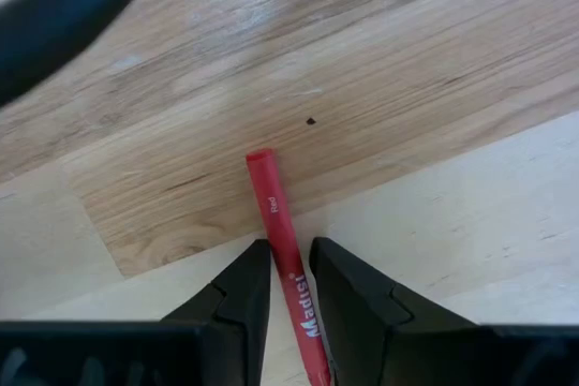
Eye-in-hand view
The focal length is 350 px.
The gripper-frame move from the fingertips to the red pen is 0.8 cm left, 2.3 cm up and 1.2 cm back.
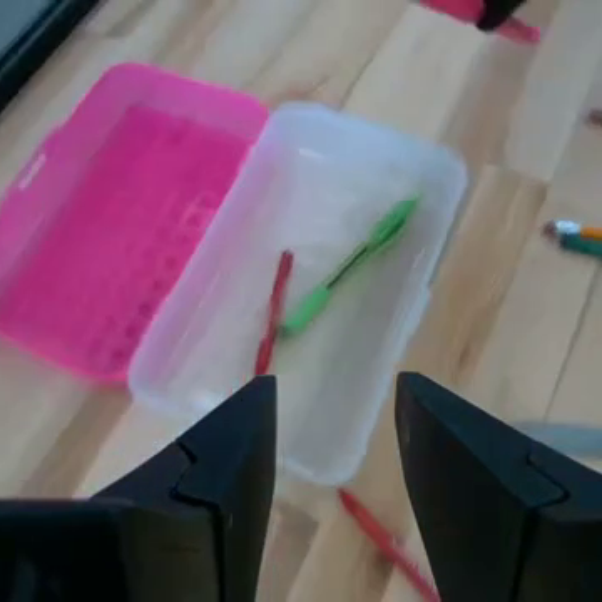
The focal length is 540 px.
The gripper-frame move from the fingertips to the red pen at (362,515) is 2.8 cm right, 14.7 cm down and 13.6 cm forward.
